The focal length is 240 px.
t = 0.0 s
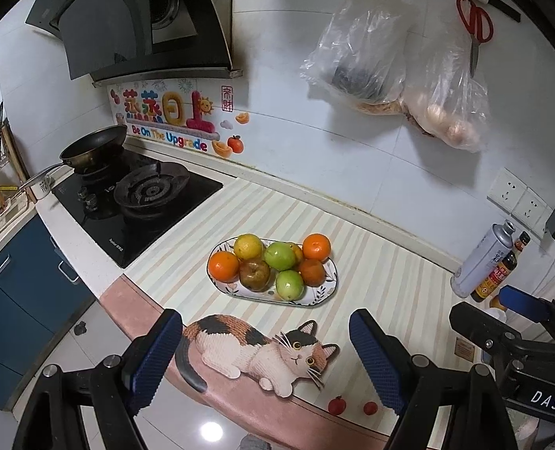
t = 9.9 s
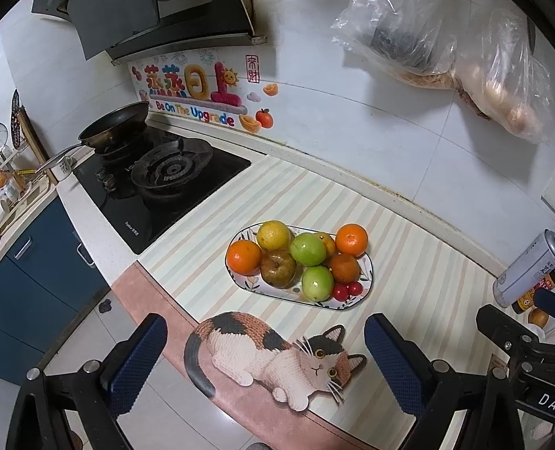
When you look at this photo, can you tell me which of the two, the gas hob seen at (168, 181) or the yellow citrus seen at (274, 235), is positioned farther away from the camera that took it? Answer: The gas hob
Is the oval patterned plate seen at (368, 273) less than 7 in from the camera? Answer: No
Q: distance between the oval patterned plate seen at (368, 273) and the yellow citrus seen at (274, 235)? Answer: 7.5 in
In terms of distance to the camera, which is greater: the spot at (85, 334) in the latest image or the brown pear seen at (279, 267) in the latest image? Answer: The spot at (85, 334) in the latest image
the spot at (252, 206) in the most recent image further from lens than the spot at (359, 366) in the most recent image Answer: Yes
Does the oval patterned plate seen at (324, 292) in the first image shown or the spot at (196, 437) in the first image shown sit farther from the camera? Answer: The spot at (196, 437) in the first image shown
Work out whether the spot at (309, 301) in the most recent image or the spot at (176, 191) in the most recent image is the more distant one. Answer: The spot at (176, 191) in the most recent image
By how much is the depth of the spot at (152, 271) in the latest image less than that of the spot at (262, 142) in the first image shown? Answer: 8.7 in
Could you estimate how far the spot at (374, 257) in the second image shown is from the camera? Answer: 18.8 in
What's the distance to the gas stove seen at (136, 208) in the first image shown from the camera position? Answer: 22.9 in
